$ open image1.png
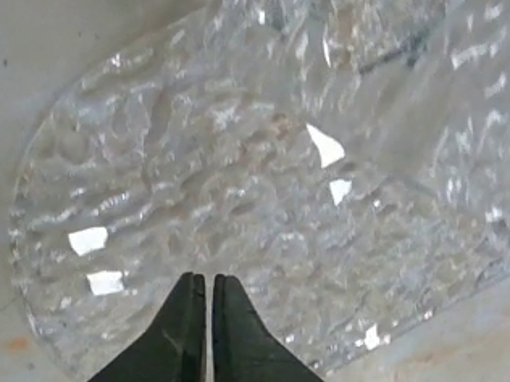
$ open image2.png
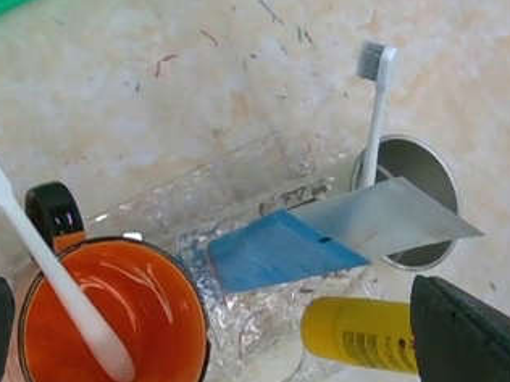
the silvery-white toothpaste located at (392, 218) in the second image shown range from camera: 28.1 centimetres.
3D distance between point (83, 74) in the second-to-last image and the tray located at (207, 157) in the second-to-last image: 3.9 centimetres.
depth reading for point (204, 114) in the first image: 18.1 centimetres.
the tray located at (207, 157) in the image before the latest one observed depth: 18.5 centimetres.
